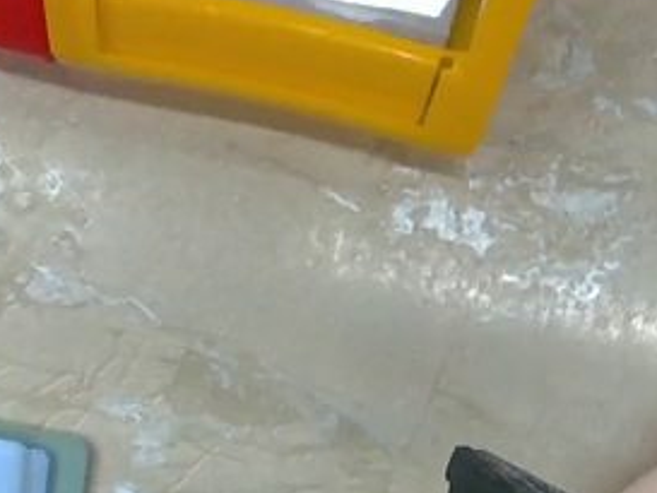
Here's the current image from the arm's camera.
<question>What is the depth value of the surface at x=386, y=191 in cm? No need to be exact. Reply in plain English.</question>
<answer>Approximately 29 centimeters.</answer>
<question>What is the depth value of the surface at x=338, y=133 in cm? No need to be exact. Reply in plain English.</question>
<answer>Approximately 29 centimeters.</answer>
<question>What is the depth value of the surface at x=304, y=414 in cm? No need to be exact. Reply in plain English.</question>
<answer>Approximately 28 centimeters.</answer>
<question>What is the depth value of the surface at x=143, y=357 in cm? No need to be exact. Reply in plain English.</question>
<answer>Approximately 29 centimeters.</answer>
